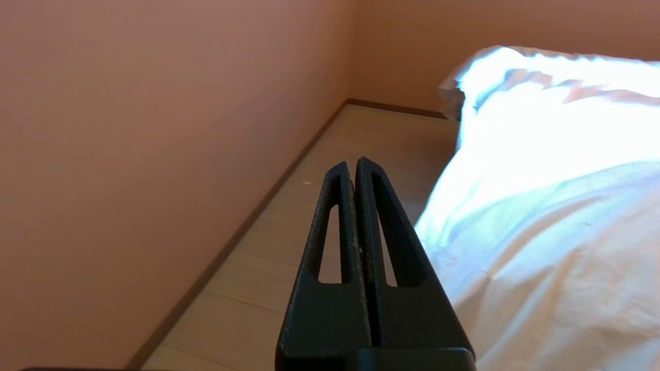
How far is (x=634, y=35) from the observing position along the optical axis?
1.89 metres

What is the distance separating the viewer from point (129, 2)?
2.197ft

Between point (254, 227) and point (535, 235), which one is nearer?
point (535, 235)

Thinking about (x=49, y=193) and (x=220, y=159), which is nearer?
(x=49, y=193)

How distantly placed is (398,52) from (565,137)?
1.97 metres

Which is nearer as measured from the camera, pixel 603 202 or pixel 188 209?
pixel 603 202

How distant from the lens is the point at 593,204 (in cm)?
39.4

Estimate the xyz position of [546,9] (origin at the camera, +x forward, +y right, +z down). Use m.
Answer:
(1.966, 1.155, -0.942)

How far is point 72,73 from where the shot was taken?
59.3 centimetres

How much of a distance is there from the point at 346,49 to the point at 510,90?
1432 millimetres

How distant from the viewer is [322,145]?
205.2cm

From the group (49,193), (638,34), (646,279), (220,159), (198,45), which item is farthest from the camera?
(638,34)

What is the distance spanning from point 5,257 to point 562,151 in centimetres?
88.2

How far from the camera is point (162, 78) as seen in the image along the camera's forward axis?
798mm

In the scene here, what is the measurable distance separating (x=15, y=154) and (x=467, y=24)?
2254 millimetres

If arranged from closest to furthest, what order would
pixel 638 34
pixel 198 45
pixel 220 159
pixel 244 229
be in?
pixel 198 45 → pixel 220 159 → pixel 244 229 → pixel 638 34

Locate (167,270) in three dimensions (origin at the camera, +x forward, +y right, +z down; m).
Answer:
(0.955, -0.433, 0.226)

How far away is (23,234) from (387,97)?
2.36 meters

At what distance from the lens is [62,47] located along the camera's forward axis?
1.861ft

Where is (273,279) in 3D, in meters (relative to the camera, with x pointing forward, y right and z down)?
(1.206, -0.190, 0.312)

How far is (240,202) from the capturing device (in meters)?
1.28

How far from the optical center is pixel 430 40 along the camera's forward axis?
228.5cm

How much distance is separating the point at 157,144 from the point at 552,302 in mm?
798
